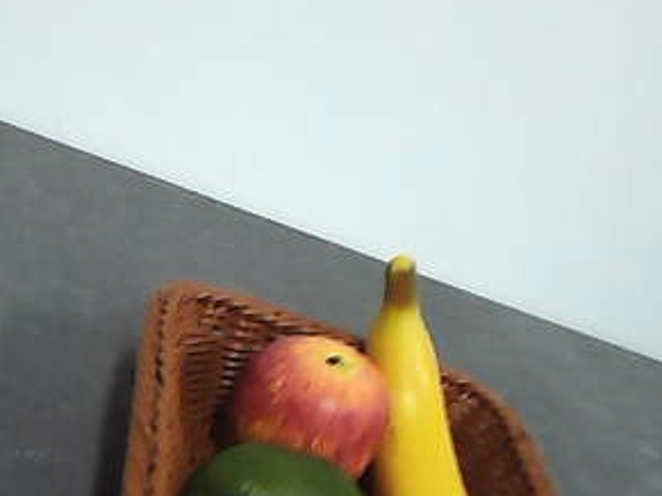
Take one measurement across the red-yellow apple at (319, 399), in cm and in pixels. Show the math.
Physical size ≈ 6.4 cm
Endpoints: (243, 374), (386, 422)
Size in pixels = √((386 - 243)² + (422 - 374)²) = 151 px
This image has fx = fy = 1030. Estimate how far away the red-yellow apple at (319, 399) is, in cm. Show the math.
Depth = focal length · physical size / size in pixels = 1030 · 6.4 / 151 = 43.7 cm
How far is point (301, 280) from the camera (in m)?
0.720
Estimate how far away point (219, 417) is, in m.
0.497
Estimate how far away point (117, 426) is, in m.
0.484
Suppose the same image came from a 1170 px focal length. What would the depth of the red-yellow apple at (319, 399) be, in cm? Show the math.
Depth = focal length · physical size / size in pixels = 1170 · 6.4 / 151 = 49.6 cm
